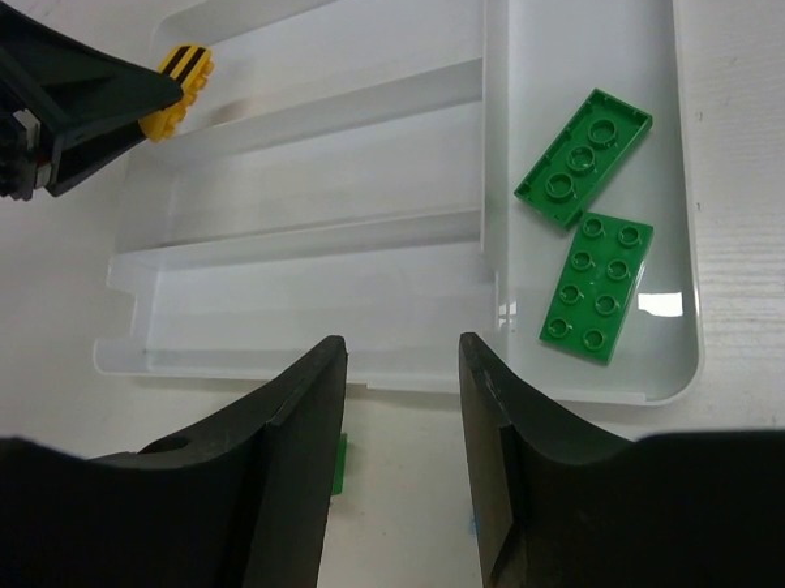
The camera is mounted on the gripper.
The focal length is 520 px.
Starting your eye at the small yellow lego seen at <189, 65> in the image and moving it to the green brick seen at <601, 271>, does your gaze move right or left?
right
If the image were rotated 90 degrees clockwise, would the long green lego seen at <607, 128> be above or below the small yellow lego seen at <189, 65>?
below
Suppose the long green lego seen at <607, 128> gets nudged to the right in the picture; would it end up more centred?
no
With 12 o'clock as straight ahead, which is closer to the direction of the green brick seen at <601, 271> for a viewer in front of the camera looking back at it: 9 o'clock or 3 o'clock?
9 o'clock
